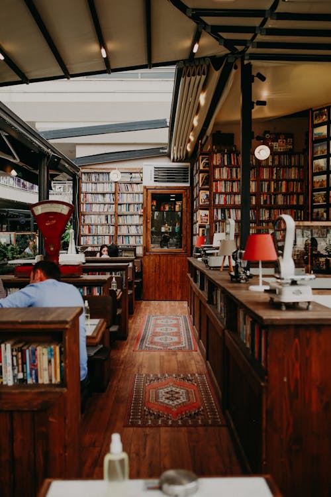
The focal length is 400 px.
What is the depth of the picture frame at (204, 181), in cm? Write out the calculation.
Opposite edges: (203, 172), (203, 188)
Actual size ≈ 32.4 cm
Size in pixels = 188 - 172 = 16 px
Depth = focal length × actual size / size in pixels = 400 × 32.4 / 16 = 810.0 cm
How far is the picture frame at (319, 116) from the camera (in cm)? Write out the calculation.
Opposite edges: (320, 108), (320, 123)
Actual size ≈ 27.5 cm
Size in pixels = 123 - 108 = 15 px
Depth = focal length × actual size / size in pixels = 400 × 27.5 / 15 = 733.3 cm
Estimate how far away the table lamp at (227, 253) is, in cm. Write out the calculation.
Opposite edges: (226, 238), (221, 271)
Actual size ≈ 35.5 cm
Size in pixels = √((226 - 221)² + (271 - 238)²) = 33 px
Depth = focal length × actual size / size in pixels = 400 × 35.5 / 33 = 430.3 cm
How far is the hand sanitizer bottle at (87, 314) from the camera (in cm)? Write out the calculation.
Opposite edges: (86, 300), (88, 325)
Actual size ≈ 21.6 cm
Size in pixels = √((88 - 86)² + (325 - 300)²) = 25 px
Depth = focal length × actual size / size in pixels = 400 × 21.6 / 25 = 345.6 cm
